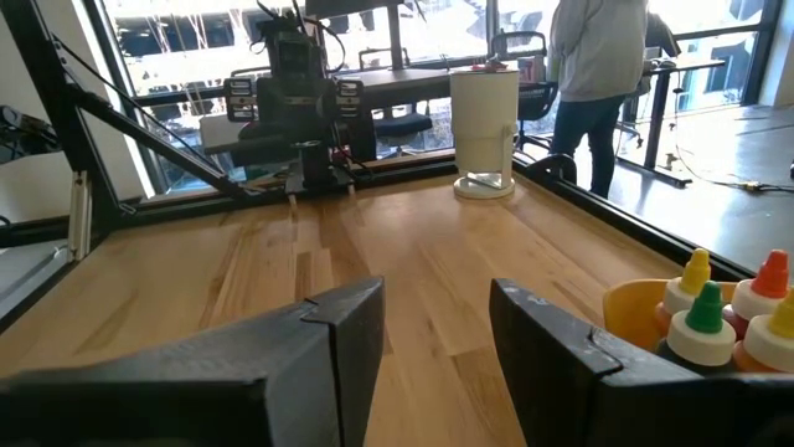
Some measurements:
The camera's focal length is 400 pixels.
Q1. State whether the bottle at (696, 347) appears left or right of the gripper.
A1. Right.

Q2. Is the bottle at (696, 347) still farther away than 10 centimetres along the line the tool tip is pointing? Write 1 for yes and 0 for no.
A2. 0

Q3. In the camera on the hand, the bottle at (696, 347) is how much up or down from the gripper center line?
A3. Down by 6.5 centimetres.

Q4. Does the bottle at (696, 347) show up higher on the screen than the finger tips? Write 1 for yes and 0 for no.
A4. 0.

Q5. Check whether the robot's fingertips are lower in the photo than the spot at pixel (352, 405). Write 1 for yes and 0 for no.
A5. 0.

